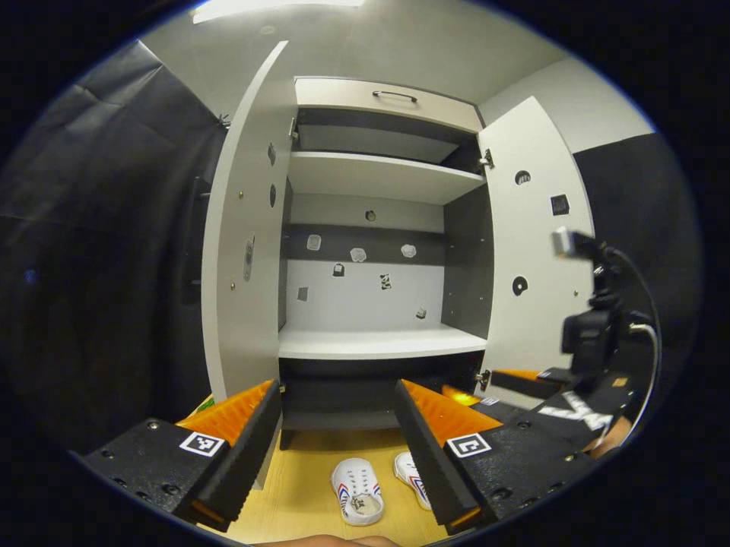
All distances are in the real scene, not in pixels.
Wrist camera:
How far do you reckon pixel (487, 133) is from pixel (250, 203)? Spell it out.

sixty-one centimetres

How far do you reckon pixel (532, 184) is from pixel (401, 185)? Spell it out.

thirty-six centimetres

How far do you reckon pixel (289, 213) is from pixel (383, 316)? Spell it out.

forty-four centimetres

